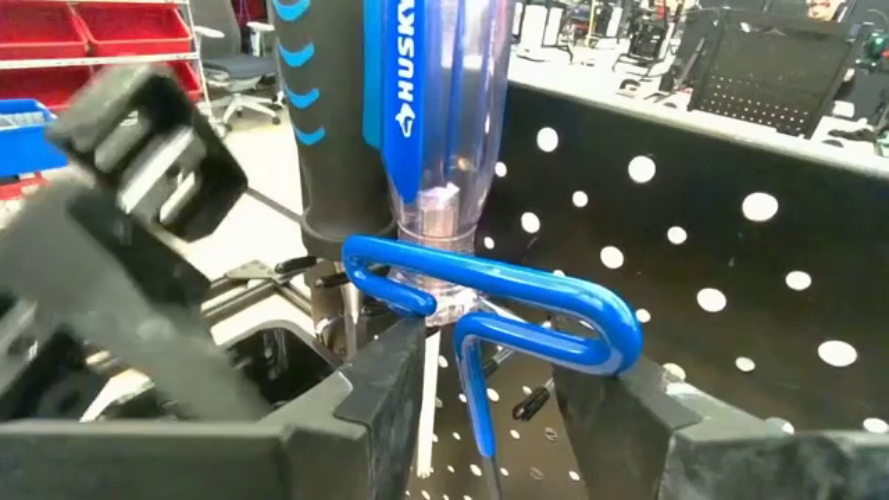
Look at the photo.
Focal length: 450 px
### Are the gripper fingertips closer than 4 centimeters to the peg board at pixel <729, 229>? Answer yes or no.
no

